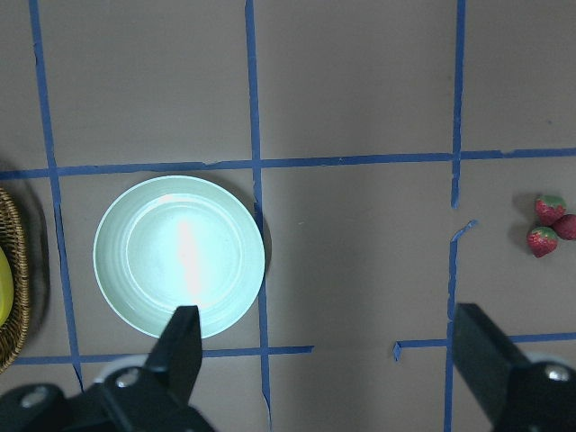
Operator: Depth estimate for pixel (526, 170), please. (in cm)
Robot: 49.8 cm
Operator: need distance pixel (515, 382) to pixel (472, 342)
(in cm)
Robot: 2.3 cm
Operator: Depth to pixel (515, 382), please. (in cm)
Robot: 10.8 cm
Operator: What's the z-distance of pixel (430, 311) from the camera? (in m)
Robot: 0.523 m
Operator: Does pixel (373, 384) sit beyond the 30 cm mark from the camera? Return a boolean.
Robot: true
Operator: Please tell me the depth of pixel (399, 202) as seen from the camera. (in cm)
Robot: 49.8 cm
